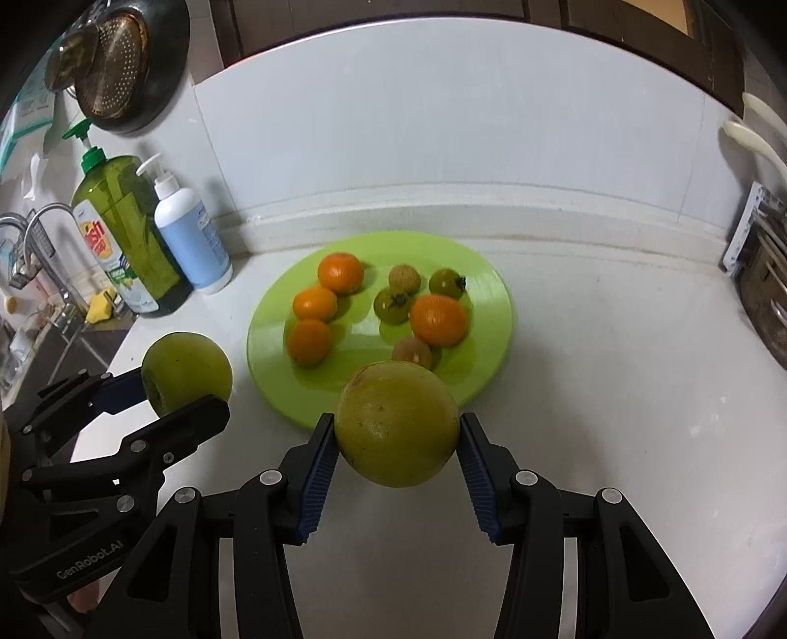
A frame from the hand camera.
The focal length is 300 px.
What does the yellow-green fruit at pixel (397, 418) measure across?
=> About 0.044 m across.
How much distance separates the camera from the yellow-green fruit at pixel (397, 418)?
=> I'd say 0.095 m.
